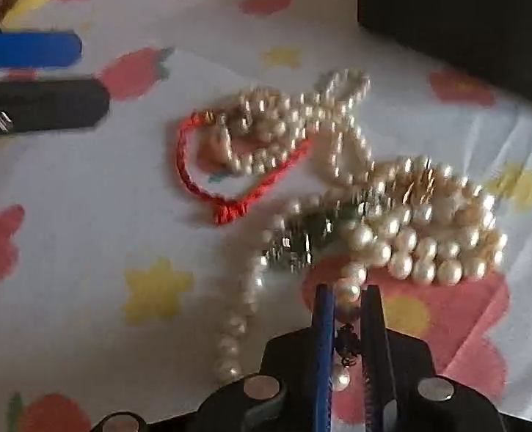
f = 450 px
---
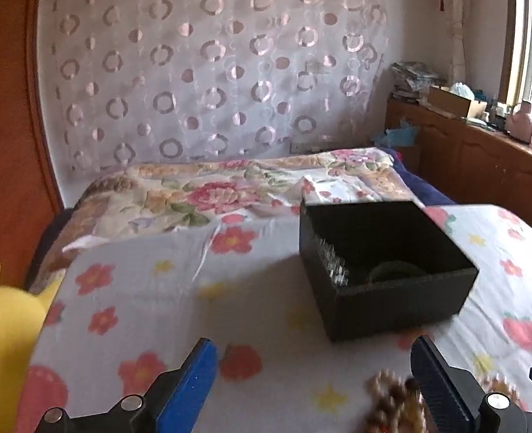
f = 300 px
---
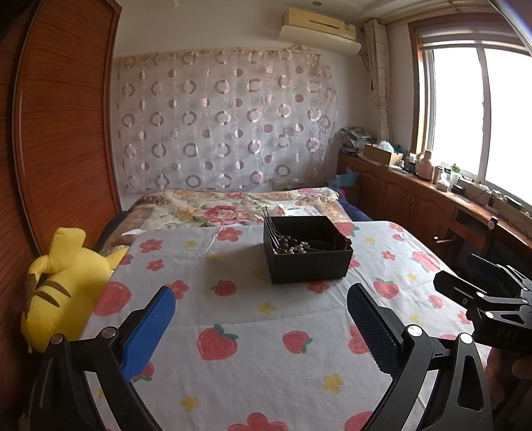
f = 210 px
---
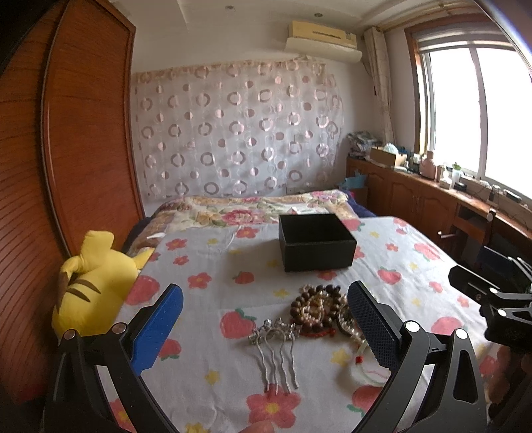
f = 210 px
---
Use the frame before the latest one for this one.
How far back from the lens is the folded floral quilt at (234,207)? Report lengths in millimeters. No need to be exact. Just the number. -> 1259
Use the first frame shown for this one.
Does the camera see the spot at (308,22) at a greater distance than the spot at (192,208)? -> Yes.
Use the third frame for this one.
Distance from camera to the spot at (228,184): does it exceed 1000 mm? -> Yes.
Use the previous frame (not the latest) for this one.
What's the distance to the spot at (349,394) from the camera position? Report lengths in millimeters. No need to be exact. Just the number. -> 149
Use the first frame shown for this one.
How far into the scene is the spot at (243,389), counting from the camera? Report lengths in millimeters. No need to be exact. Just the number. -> 76
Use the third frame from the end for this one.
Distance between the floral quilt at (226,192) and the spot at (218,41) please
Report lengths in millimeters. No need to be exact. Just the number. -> 1170
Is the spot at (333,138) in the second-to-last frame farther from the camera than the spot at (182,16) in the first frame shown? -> Yes.
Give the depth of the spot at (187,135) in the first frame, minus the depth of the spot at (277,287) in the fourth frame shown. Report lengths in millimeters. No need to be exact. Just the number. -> -120
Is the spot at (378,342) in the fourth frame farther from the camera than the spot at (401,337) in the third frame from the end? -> No.
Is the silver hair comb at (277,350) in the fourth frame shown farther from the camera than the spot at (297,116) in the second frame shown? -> No.
